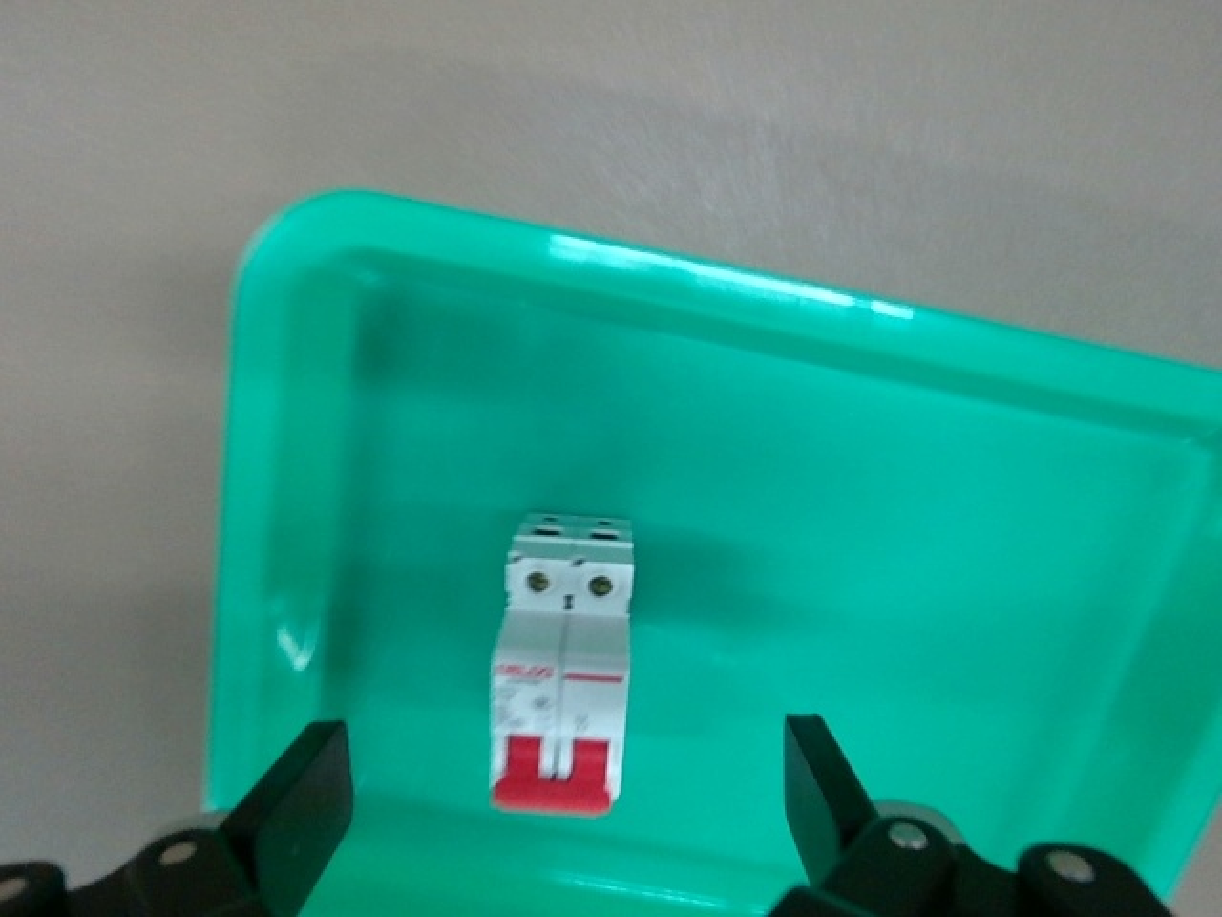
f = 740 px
Quick check: width of the breaker at 562,644? Use cm. A rough figure will do. Just the number.
4

What's the as-the-crow-flies distance from the breaker at 562,644 to the green tray at 930,530? Use cm. A rough figure will do. Just the number.
13

How long is the breaker at 562,644 at its longest point? Use cm. A rough figure will do. Just the number.
9

what is distance of the breaker at 562,644 to the camera
Use cm. A rough figure will do. Just the number.
20

